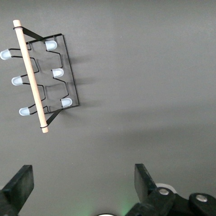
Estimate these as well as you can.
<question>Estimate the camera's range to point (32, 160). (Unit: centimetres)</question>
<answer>Depth: 59.6 cm.</answer>
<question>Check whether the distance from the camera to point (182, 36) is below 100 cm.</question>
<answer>yes</answer>
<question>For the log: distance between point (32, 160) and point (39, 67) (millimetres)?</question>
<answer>I get 324 mm.</answer>
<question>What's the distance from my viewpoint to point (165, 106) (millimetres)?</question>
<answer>Around 586 mm.</answer>
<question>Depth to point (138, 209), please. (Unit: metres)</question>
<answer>0.085 m, roughly.</answer>
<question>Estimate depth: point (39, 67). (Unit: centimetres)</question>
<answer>Close to 53.4 cm.</answer>
